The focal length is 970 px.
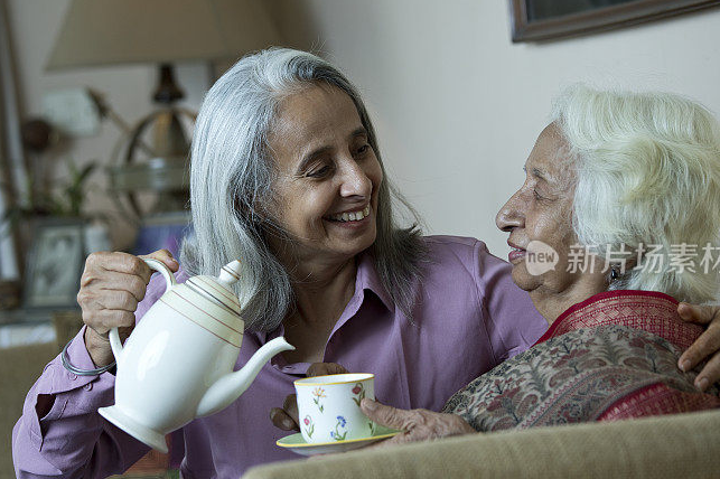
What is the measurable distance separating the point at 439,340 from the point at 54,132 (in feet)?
7.28

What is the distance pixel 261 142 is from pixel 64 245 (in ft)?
5.22

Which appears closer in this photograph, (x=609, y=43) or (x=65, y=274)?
(x=609, y=43)

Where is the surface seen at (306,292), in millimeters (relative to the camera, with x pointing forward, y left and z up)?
(1406, 78, -77)

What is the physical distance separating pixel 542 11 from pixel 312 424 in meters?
1.02

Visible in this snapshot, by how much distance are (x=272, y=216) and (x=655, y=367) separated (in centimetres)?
58

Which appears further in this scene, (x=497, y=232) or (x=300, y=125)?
(x=497, y=232)

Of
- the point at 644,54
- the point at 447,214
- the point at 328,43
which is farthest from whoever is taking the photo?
the point at 328,43

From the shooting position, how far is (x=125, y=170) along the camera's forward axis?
103 inches

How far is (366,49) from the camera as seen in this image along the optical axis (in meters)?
2.27

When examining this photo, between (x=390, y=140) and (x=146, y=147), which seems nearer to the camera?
(x=390, y=140)

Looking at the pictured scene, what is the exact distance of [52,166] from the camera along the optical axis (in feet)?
10.6

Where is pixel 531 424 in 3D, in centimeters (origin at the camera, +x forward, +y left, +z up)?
(99, -17, -19)

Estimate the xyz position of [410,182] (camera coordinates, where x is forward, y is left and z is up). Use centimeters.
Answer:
(204, -11, 12)

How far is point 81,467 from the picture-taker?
1.25m

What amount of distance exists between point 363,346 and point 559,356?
1.22 ft

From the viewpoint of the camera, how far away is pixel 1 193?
3.12 metres

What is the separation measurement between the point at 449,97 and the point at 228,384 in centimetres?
114

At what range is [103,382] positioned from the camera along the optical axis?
3.79 feet

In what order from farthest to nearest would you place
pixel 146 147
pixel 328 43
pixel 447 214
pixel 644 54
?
pixel 146 147 → pixel 328 43 → pixel 447 214 → pixel 644 54

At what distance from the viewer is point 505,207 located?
126 centimetres

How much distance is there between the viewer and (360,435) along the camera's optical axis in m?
1.02

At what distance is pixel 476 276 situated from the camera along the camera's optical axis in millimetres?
1377
